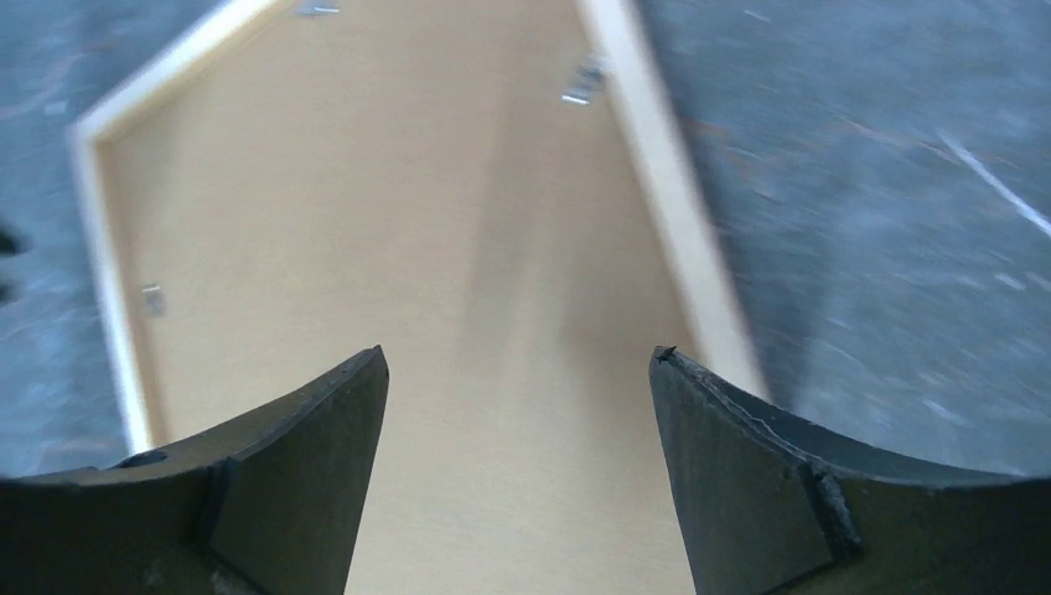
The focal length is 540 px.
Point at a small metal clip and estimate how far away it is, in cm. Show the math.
Pixel: (589, 79)
Opposite edges: (573, 103), (601, 58)
Size in pixels = √((601 - 573)² + (103 - 58)²) = 53 px
Actual size ≈ 2.1 cm
Depth = focal length × actual size / size in pixels = 540 × 2.1 / 53 = 21.4 cm
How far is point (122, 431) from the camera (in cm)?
34.9
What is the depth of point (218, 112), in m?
0.306
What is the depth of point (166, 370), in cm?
33.0
